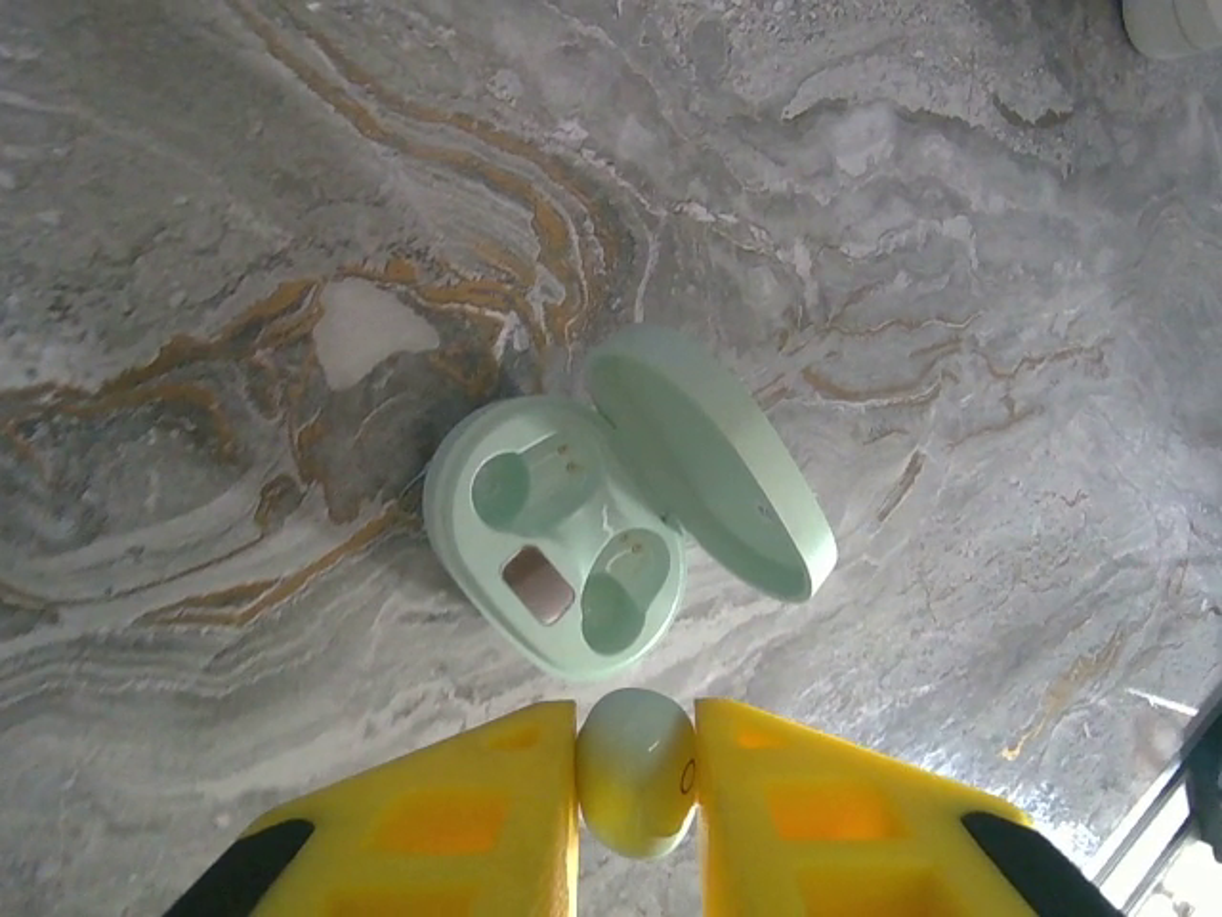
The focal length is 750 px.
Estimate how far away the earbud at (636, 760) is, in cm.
7.9
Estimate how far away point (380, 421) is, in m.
0.137
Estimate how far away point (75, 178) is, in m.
0.110
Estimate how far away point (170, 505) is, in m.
0.121
